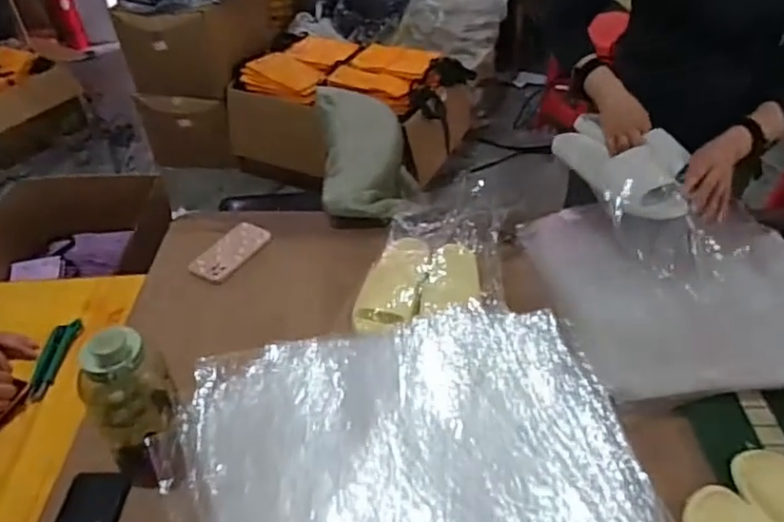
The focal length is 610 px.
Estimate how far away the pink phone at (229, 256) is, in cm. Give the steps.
Edge pixels: (199, 278), (261, 227)
Physical span parallel to the image plane ≈ 15.5 cm
Span in pixels = √((261 - 199)² + (278 - 227)²) = 80 px
Distance from the camera = focal length · physical span / span in pixels = 610 · 15.5 / 80 = 118.2 cm
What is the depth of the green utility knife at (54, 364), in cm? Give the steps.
Edge pixels: (76, 319), (31, 402)
Physical span parallel to the image plane ≈ 15.7 cm
Span in pixels = √((76 - 31)² + (402 - 319)²) = 94 px
Distance from the camera = focal length · physical span / span in pixels = 610 · 15.7 / 94 = 101.9 cm
